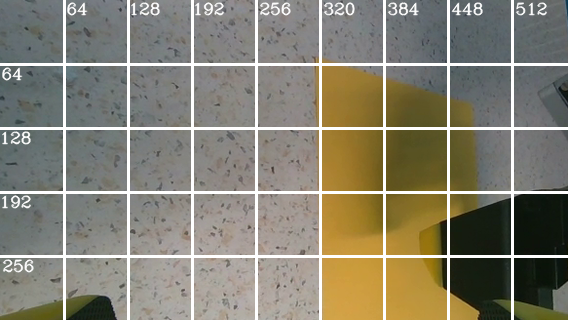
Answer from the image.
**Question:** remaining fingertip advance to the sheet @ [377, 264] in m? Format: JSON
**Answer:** {"answer_m": 0.127}

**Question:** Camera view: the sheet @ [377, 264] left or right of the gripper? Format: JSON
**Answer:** {"answer": "right"}

